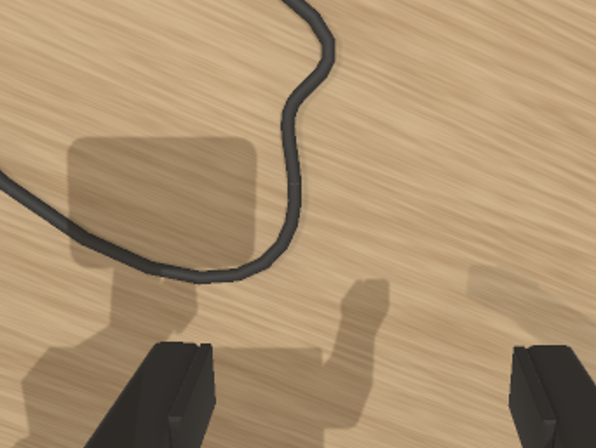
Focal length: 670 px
Measured in 3D, the distance from the spot at (162, 136) to the spot at (387, 426) is 14.8 centimetres.
From where the picture was taken, the spot at (162, 136) is about 25.0 centimetres away.
From the lens, the spot at (387, 426) is about 28.3 centimetres away.
The Euclidean distance from the spot at (257, 347) to the spot at (562, 236) measures 12.8 centimetres.
Relative to the camera, the spot at (562, 236) sits at a depth of 25.2 centimetres.
